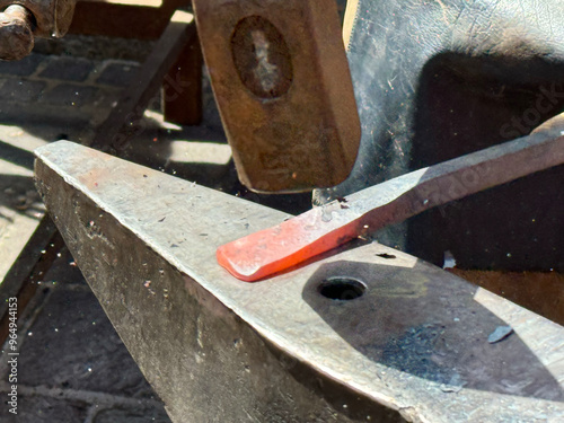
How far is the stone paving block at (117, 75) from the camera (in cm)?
399.4
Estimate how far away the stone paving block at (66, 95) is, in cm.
376.7
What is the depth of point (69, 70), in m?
4.035
